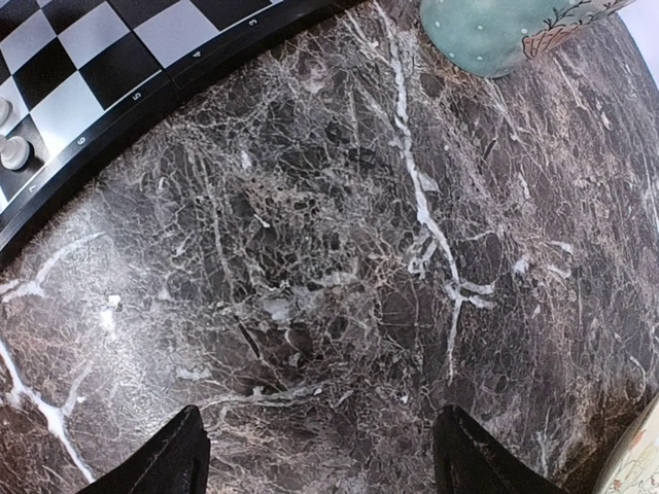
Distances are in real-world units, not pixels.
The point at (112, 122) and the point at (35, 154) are 1.7 inches apart.
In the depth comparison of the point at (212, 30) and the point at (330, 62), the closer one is the point at (212, 30).
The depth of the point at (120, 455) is 5.3 inches.
